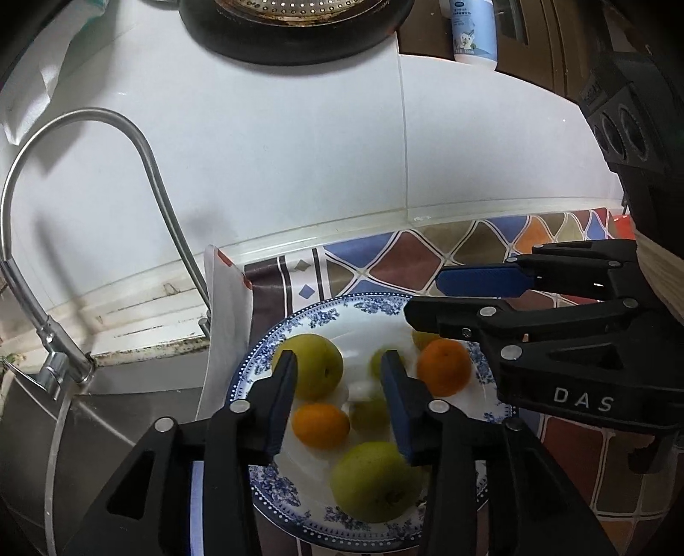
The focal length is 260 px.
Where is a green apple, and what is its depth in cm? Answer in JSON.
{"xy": [319, 359], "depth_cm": 16.9}
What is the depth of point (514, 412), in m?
0.139
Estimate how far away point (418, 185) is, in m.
0.278
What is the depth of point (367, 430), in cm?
15.6
